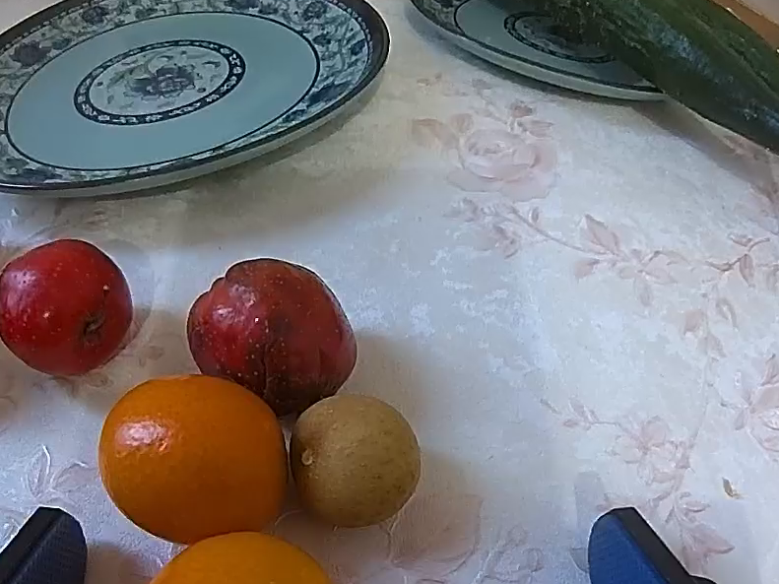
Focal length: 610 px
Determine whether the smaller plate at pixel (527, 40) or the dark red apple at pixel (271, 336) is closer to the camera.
dark red apple

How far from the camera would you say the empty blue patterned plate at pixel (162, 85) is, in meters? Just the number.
0.209

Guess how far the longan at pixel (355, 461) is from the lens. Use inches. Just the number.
4.0

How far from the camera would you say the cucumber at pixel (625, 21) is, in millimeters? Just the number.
183

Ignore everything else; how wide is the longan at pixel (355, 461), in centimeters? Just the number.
2.3

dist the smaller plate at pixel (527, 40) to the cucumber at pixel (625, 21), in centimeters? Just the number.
6.4

